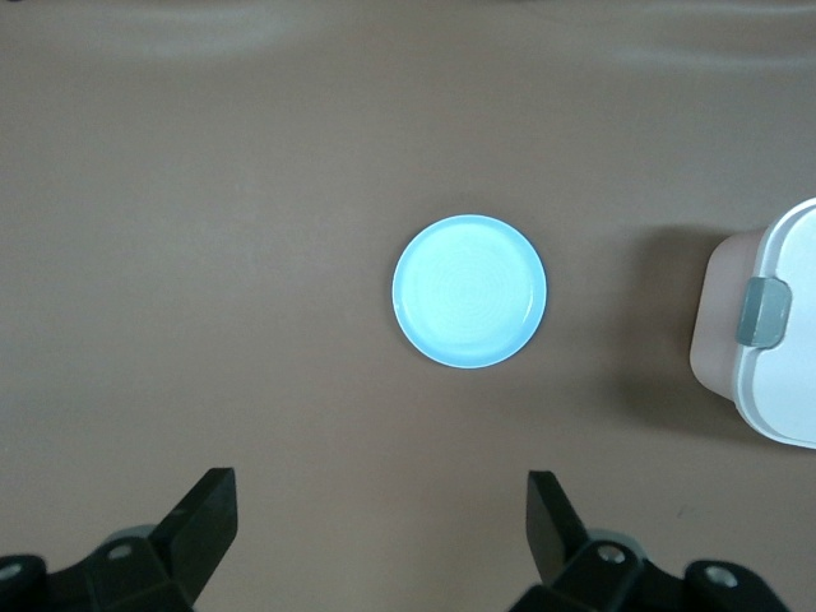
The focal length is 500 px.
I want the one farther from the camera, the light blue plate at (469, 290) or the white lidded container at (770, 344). light blue plate
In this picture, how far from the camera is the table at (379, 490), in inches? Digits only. 25.1
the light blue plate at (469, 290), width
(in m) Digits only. 0.189
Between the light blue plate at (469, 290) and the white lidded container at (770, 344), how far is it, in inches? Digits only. 12.3
